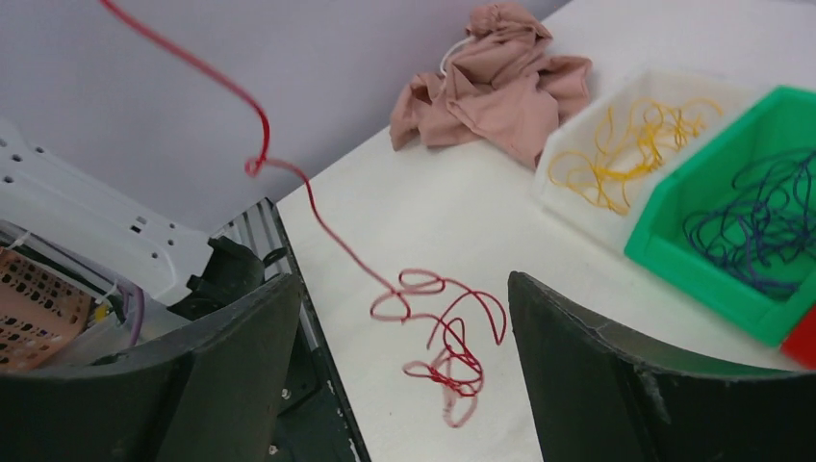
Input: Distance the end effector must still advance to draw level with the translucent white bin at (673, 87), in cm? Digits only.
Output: 28.9
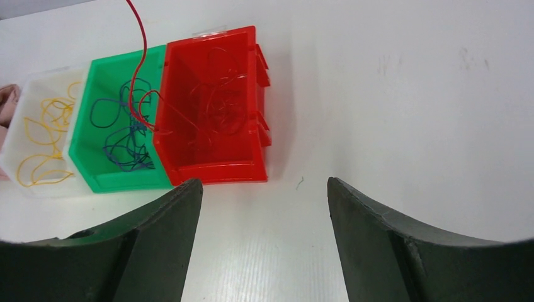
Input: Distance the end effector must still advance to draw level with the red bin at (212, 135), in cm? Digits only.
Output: 17.3
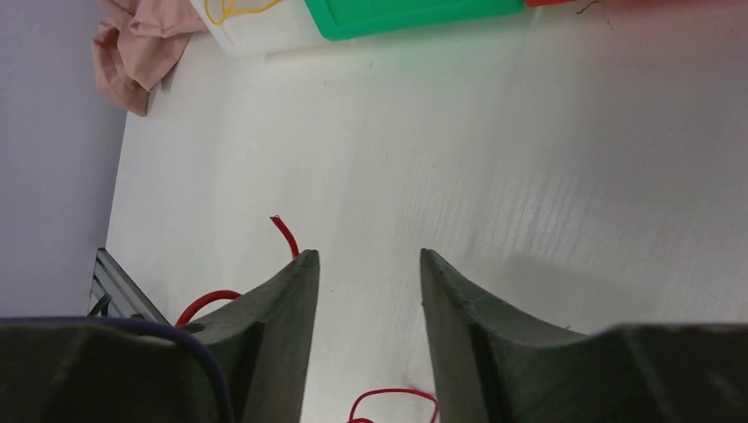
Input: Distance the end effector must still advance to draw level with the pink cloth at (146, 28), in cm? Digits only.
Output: 34.0
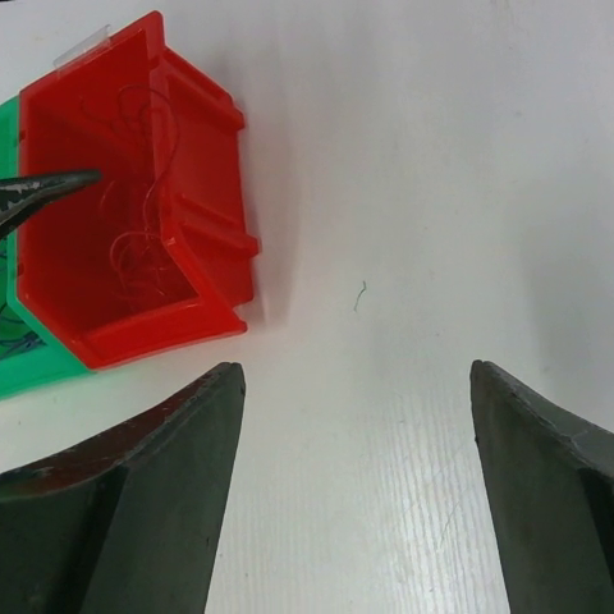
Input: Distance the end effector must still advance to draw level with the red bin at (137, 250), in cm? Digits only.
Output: 17.8
